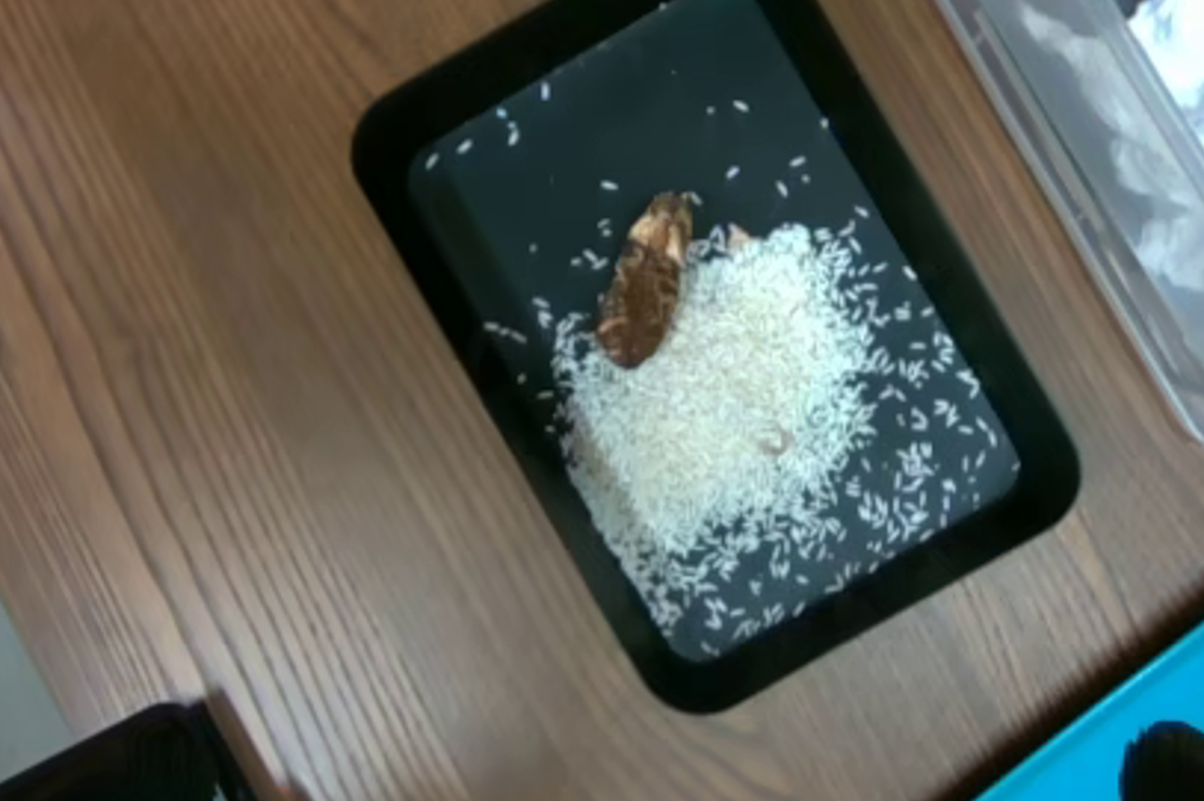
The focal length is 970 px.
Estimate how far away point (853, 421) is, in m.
0.400
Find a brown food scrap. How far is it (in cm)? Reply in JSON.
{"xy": [646, 279], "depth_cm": 38.7}
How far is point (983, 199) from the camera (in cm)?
40.2
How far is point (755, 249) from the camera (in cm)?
40.1
